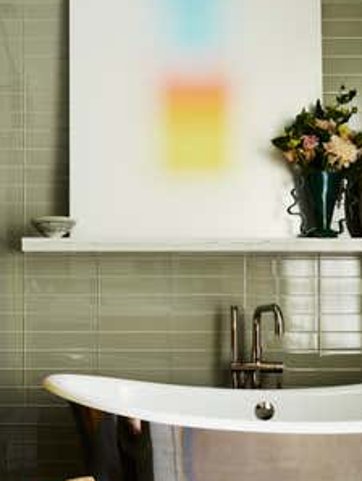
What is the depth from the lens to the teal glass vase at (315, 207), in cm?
338.3
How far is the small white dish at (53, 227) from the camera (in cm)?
330.5
